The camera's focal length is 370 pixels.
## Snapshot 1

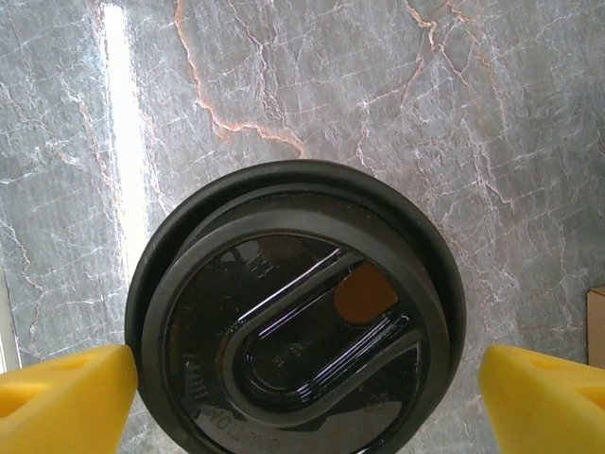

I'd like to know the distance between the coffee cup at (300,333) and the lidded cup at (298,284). approx. 1.3 cm
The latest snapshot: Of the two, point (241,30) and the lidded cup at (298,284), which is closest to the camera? the lidded cup at (298,284)
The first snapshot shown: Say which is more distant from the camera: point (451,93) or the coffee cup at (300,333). point (451,93)
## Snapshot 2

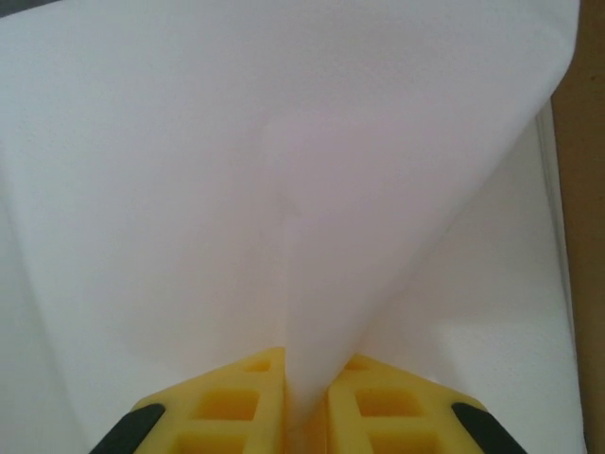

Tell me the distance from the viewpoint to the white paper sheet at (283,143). approx. 10.4 cm
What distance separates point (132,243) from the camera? approx. 11.3 cm
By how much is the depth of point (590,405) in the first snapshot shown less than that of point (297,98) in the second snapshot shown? 3.9 cm
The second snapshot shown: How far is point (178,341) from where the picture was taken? approx. 11.3 cm
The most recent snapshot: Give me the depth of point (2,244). approx. 12.0 cm
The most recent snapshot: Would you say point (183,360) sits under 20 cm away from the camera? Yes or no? yes
